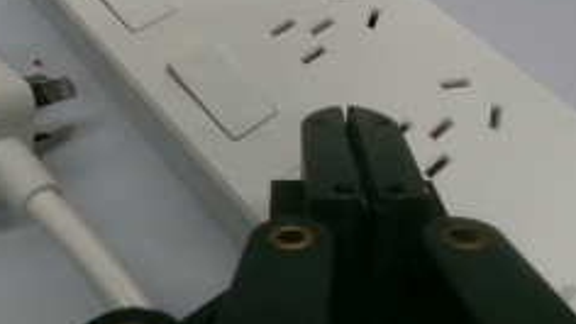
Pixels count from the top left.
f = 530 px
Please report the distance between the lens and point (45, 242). 13.7 cm
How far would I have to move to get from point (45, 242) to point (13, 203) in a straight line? 2.3 cm
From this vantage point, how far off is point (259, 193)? 12.1 cm
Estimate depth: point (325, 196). 7.8 cm
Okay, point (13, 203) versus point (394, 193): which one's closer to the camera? Point (394, 193)
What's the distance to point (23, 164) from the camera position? 11.8 cm
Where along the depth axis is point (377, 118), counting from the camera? 9.9 cm
